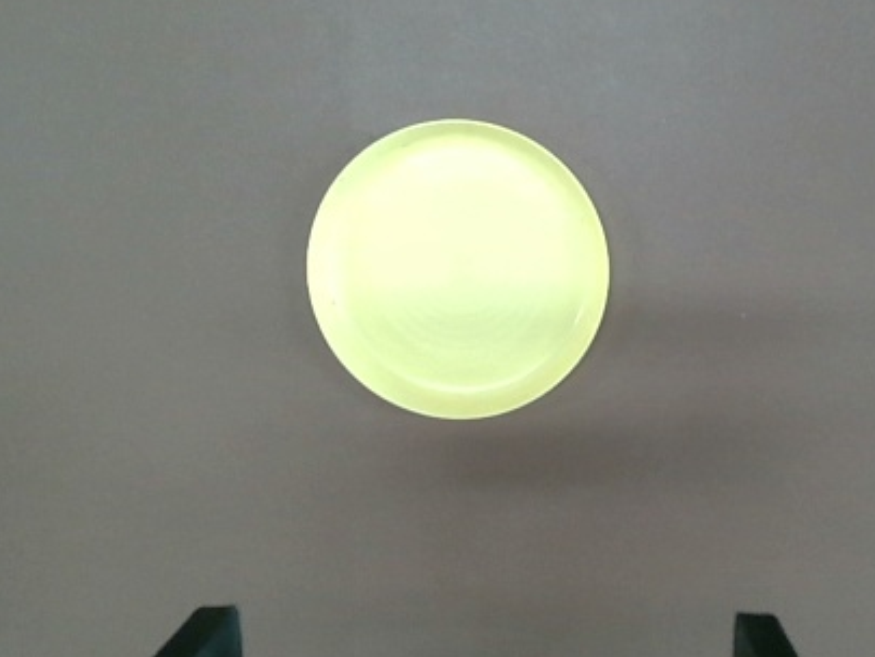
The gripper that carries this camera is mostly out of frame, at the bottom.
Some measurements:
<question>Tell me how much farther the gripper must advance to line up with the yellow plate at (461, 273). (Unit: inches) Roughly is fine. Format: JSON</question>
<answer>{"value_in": 15}</answer>
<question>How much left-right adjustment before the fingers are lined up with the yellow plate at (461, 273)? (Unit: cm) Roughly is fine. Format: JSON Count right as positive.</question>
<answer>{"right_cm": -4}</answer>
